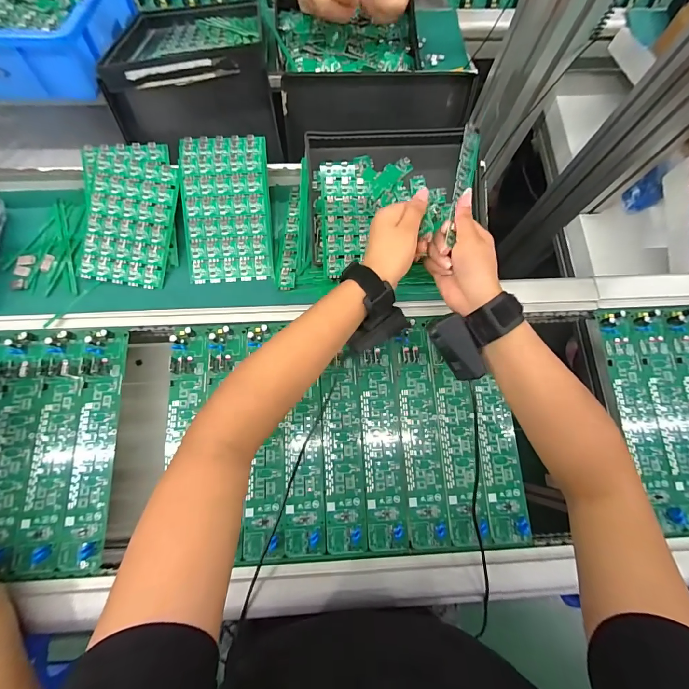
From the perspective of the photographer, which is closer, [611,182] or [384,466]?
[384,466]

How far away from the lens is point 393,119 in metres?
0.554

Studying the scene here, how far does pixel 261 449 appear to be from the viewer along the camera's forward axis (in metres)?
0.431

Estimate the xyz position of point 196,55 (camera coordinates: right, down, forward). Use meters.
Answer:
(-0.172, -0.335, 0.409)

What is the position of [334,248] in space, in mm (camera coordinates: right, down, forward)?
(-13, -124, 453)

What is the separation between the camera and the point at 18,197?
48.2cm

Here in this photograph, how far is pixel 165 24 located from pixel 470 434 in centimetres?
79.2

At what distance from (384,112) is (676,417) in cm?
59.2

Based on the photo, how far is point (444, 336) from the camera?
0.338 m

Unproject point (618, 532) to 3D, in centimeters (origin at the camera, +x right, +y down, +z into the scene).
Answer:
(21.5, 14.7, 27.6)

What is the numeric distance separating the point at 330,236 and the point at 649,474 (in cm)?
49.9

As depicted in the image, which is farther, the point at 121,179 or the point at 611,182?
the point at 611,182

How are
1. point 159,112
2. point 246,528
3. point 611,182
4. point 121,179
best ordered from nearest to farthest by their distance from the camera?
point 246,528 → point 121,179 → point 159,112 → point 611,182

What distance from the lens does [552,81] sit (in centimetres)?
39.9

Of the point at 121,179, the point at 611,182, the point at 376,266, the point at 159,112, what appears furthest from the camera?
the point at 611,182

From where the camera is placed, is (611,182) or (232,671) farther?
(611,182)

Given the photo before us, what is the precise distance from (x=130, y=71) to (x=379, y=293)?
39.4 centimetres

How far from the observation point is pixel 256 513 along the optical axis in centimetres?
41.2

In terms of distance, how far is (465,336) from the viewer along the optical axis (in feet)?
1.120

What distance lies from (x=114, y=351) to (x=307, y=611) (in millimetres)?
389

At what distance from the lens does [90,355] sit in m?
0.443

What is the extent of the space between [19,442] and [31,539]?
11.2 cm

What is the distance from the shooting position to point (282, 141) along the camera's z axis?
53.6 centimetres
